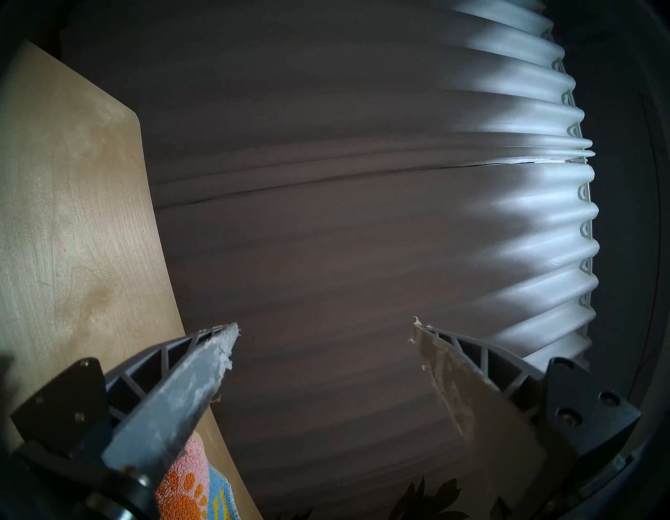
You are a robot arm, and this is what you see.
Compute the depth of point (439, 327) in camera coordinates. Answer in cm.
Around 113.6 centimetres
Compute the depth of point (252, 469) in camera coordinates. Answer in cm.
Around 102.6 centimetres
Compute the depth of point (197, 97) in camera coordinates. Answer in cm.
Around 80.0 centimetres
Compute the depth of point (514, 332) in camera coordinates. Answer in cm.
Around 127.1 centimetres
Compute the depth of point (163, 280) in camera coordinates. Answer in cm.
Around 38.4 centimetres
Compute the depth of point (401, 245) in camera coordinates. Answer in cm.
Around 104.6 centimetres
